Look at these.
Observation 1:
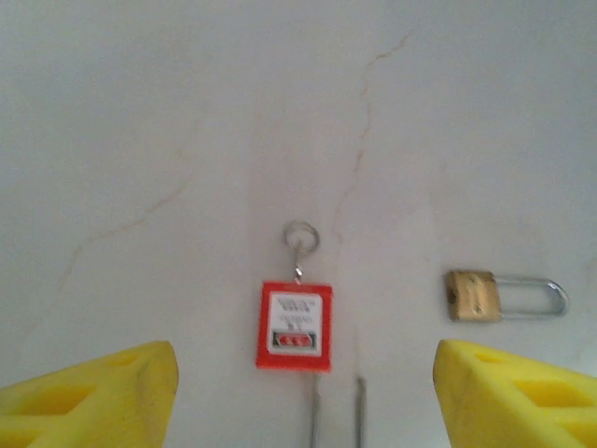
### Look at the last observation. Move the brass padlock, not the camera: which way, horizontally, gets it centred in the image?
left

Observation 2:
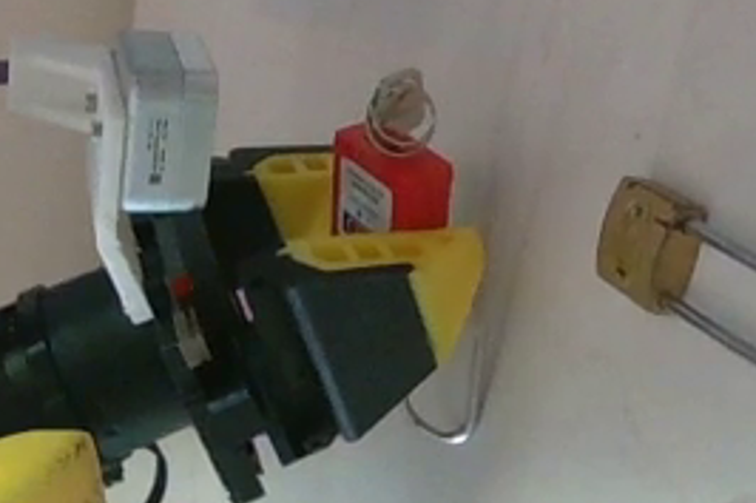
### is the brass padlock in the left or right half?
right

